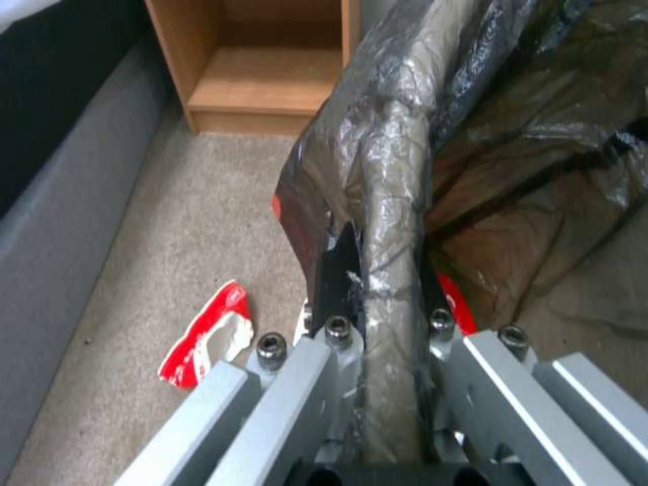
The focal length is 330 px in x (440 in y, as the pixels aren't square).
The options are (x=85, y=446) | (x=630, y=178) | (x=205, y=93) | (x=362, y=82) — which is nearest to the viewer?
(x=362, y=82)

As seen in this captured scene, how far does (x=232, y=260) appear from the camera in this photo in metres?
0.642

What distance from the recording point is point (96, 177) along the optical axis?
61.7cm

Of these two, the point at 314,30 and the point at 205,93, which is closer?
the point at 205,93

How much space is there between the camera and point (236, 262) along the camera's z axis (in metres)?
0.640

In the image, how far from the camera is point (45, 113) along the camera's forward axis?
1.683 ft

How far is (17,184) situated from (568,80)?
2.134 feet

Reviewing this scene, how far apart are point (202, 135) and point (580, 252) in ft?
2.622

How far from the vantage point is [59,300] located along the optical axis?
0.548 meters

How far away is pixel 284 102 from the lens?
75.5cm

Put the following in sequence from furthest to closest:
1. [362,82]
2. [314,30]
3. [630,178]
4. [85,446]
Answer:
1. [314,30]
2. [85,446]
3. [630,178]
4. [362,82]

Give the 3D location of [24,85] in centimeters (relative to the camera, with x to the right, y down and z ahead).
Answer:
(-43.6, -17.9, 47.6)

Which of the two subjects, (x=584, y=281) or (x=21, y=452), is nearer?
(x=584, y=281)

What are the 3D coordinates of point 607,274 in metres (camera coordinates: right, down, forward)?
(0.196, 0.013, 0.224)

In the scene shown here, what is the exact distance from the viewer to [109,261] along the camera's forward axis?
25.95 inches

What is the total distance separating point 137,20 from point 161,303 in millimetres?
457

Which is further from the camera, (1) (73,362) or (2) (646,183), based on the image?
(1) (73,362)

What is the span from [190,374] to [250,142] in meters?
0.455

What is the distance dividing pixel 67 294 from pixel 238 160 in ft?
1.271

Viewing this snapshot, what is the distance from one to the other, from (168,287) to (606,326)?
0.631 meters

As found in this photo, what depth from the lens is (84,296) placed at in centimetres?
60.4

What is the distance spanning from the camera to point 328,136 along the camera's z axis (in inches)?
5.72

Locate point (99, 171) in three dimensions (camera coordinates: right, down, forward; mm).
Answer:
(-427, -109, 622)
